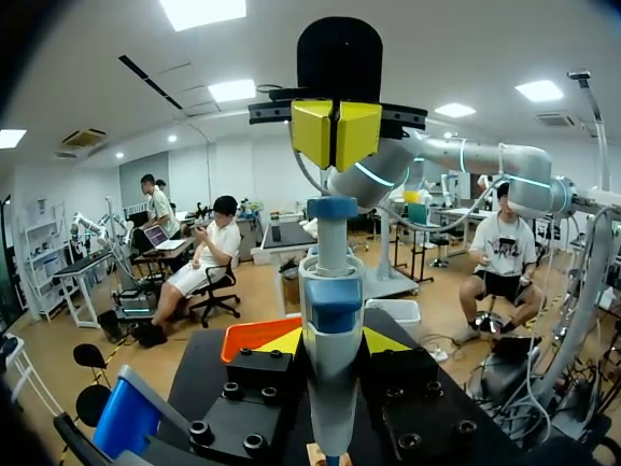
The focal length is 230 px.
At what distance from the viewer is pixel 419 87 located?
8.301 feet

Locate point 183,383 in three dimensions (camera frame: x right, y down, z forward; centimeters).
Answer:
(-34.3, 38.2, 43.1)

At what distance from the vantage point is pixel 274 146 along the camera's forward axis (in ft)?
16.36

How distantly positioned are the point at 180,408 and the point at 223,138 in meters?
5.23

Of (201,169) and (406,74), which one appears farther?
(201,169)

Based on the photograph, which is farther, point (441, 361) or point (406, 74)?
point (406, 74)

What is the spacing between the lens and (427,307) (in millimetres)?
1997

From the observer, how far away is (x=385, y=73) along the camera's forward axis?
7.411 ft

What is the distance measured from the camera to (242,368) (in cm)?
6.7

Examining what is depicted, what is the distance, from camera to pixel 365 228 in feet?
14.05

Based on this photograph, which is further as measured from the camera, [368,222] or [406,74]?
[368,222]

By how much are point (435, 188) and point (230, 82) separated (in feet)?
16.91

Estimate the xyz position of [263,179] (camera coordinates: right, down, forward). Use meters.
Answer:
(-1.090, -1.230, 5.059)

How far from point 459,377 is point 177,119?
4.70 m

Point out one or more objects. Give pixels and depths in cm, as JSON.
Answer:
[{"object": "plunger", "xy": [330, 206], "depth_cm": 7.2}]

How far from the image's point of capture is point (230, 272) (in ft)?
7.17

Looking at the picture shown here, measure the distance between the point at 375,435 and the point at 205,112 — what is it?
160.14 inches

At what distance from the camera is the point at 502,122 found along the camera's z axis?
3.09 metres
